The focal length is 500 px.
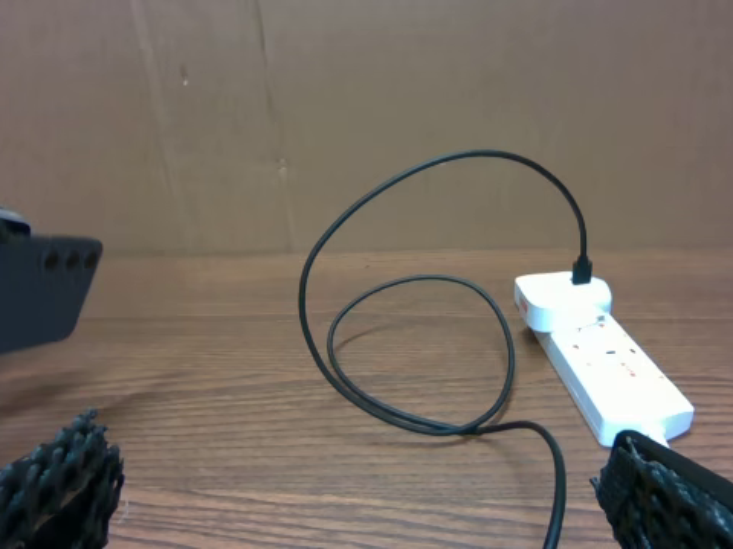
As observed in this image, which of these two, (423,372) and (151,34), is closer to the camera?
(423,372)

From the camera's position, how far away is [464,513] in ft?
0.948

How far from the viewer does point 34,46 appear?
0.574m

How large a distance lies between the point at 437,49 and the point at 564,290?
0.968ft

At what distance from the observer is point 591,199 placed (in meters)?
0.579

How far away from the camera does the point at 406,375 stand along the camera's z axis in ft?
1.333

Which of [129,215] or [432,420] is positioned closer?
[432,420]

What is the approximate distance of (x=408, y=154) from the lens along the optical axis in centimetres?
58.1

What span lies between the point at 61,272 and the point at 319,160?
34.4cm

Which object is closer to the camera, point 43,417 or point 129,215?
point 43,417

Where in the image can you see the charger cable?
(410, 330)

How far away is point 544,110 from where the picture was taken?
21.34 inches

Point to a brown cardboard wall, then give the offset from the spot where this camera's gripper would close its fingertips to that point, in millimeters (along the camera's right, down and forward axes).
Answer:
(497, 92), offset (143, -234, 445)

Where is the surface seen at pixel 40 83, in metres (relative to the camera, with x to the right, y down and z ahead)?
(-0.394, -0.231, 0.593)

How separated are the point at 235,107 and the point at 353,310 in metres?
0.281

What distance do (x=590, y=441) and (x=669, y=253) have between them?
1.138 ft

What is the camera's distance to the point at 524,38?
1.681 ft

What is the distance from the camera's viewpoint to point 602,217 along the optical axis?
1.927ft

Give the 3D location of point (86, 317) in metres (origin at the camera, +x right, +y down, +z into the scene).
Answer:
(-0.301, 0.047, 0.530)
